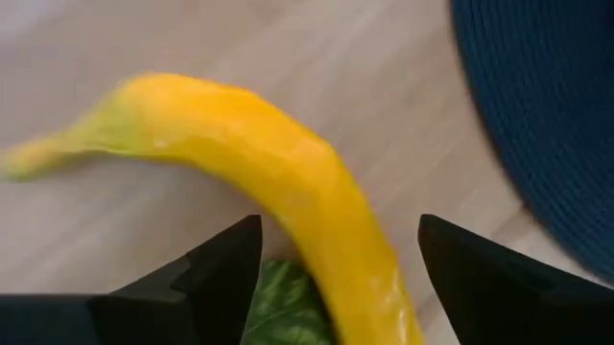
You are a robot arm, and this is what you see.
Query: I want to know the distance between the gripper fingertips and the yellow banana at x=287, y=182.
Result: about 2.6 centimeters
